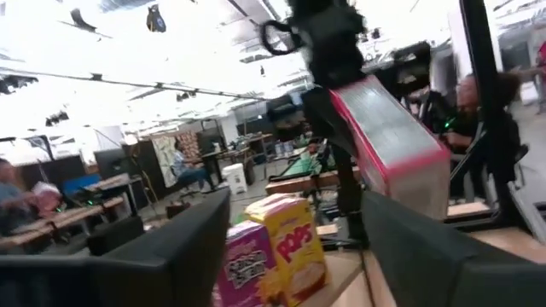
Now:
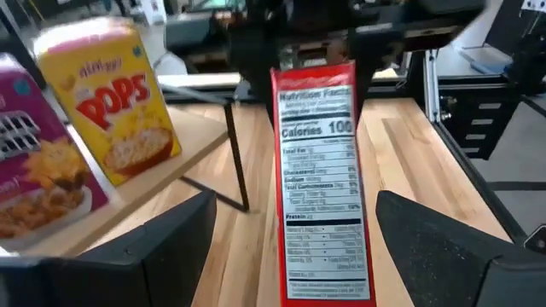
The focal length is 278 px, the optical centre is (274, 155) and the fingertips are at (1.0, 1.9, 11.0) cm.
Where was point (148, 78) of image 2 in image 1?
[312, 226]
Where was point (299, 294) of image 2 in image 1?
out of view
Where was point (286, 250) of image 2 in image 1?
out of view
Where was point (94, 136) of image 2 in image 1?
[282, 268]
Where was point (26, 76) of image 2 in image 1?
[266, 228]
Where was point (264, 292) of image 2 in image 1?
out of view
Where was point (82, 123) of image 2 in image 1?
[277, 258]
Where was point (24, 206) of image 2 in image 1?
out of view
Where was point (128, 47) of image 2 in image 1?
[303, 208]
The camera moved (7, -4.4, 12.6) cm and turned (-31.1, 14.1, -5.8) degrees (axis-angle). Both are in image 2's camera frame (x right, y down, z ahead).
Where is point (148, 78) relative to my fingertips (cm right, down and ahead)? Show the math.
Same point in image 1: (312, 226)
Lens distortion: small
Corrected for the turn = (312, 226) rotated by (31.1, -14.1, 5.8) degrees = (242, 71)
Parallax in x = 242 − 148 = 94 px
Pixels from centre = 242 − 274 = -32 px
Depth = (focal length × move right − pixels from centre × move ahead) / parallax = (278 × 7 − (-32) × 12.6) / 94 = (1946 − (-403.2)) / 94 = 2349.2 / 94 = 25.0 cm
Right of the camera ≈ -11.5 cm
Down from the camera ≈ -7.1 cm
From the fingertips = (right, down, depth) − fingertips = (-11.5, -7.1, 25.0) − (1.0, 1.9, 11.0) = (-12.5, -9.0, 14.0) cm
Between the fingers? no
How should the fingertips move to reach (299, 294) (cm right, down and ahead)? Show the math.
Same point in image 1: out of view, so can't triangulate
Estimated depth ≈ 12.3 cm
Right of the camera = (x − centre x) × depth / focal length = (299 − 274) × 12.3 / 278 = 1.1 cm
Down from the camera = (y − centre y) × depth / focal length = (294 − 155) × 12.3 / 278 = 6.2 cm
From the fingertips = (right, down, depth) − fingertips = (1.1, 6.2, 12.3) − (1.0, 1.9, 11.0) = (0.1, 4.3, 1.3) cm
Between the fingers? no
